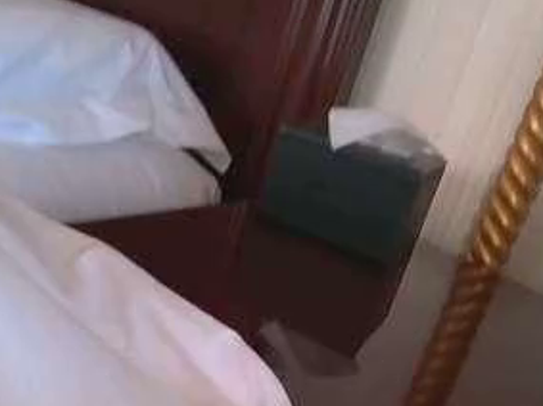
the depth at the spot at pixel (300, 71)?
86.5 centimeters

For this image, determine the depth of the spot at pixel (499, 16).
84.0 centimeters

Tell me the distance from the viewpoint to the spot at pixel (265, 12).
86.6 centimeters

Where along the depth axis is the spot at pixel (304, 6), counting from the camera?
84.2 centimeters

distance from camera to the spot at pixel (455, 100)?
87.5 centimeters

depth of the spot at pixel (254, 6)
87.3 centimeters

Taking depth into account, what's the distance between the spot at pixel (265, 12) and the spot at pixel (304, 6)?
4.8 centimeters

